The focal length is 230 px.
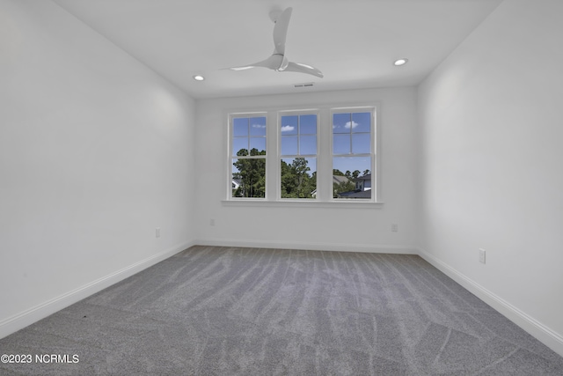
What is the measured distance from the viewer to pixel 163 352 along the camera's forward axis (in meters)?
1.48

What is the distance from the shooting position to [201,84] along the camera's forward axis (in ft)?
11.9

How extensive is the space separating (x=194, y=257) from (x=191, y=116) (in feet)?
7.87

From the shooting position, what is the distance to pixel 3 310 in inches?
64.6

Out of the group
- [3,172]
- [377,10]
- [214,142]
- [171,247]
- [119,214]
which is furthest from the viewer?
[214,142]

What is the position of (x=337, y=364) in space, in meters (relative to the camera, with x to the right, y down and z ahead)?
(0.33, 1.05, 1.39)

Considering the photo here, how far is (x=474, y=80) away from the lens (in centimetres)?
234

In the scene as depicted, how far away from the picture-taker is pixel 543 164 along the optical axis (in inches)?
63.9

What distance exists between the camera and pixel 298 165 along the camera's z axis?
4.13 m

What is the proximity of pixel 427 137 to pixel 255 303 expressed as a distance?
3.18 m

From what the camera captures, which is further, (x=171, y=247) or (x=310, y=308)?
(x=171, y=247)

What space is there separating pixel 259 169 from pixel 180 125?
1485 mm

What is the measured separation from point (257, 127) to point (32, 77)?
2.85 metres

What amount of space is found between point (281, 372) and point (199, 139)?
3.82 meters

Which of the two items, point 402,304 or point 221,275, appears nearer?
point 402,304

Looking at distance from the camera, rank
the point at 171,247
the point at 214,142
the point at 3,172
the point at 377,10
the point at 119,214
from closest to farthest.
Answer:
the point at 3,172 < the point at 377,10 < the point at 119,214 < the point at 171,247 < the point at 214,142

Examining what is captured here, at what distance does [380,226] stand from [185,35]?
3669 mm

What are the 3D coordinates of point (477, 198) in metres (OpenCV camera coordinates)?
(1.93, 0.10, 2.31)

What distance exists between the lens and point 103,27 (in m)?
2.31

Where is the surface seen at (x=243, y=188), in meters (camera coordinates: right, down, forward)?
(-0.70, 0.00, 4.28)

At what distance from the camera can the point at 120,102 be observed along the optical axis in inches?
104

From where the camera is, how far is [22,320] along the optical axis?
5.67 ft

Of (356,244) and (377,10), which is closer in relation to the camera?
(377,10)
